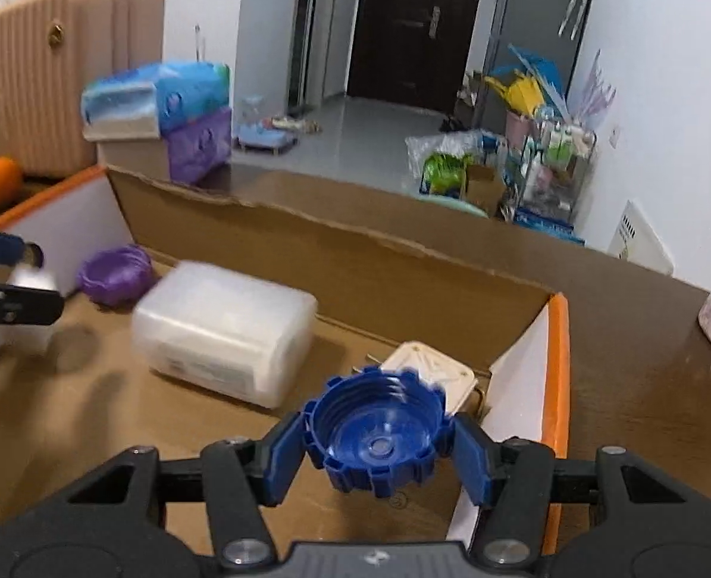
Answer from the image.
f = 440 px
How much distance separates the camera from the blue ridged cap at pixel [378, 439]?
134 millimeters

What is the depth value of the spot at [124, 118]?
341 millimeters

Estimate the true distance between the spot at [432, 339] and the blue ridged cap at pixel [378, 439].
123 millimeters

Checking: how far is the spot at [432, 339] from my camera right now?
250 millimeters

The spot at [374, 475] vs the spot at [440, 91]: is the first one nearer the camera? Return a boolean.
true

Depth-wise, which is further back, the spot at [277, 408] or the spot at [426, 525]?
the spot at [277, 408]

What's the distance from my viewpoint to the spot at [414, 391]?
136 millimeters

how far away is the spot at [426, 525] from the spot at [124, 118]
392 millimeters

